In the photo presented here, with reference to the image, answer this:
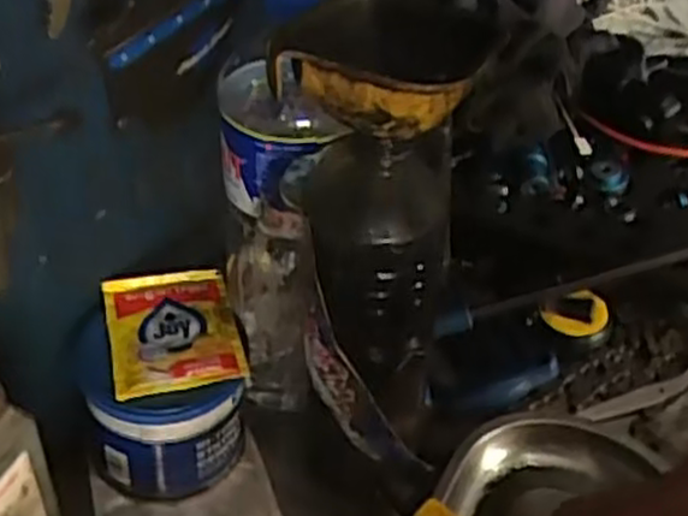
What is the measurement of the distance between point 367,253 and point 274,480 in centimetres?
23.1

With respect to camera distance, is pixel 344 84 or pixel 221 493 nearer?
pixel 344 84

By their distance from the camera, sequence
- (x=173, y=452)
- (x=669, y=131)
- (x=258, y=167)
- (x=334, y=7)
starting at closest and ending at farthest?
(x=334, y=7) → (x=258, y=167) → (x=173, y=452) → (x=669, y=131)

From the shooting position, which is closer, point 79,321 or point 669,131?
point 79,321

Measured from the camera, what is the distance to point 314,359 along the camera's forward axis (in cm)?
49.2

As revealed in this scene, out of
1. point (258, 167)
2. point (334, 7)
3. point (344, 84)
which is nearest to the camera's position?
point (344, 84)

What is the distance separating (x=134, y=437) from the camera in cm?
52.4

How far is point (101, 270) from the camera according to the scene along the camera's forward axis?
56.6 cm

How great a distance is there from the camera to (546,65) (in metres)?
0.72

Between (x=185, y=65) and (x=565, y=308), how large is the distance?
34.6cm

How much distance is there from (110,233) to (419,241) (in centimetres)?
22.0

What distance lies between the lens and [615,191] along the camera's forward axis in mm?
727

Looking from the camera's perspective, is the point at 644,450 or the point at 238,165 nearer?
the point at 238,165

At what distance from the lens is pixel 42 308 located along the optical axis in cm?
52.1

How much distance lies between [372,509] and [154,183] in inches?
10.19

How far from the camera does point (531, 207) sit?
2.409ft

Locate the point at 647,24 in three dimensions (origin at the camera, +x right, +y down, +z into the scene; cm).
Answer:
(31.2, -24.0, 89.2)

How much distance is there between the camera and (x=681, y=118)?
0.75m

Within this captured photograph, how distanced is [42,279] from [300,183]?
168 mm

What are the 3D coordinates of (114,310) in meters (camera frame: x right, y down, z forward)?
(-0.147, 0.034, 0.568)

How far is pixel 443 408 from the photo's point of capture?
2.065 ft

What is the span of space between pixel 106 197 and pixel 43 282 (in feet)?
0.21

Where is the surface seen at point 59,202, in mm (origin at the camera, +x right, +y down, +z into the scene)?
(-165, -32, 509)
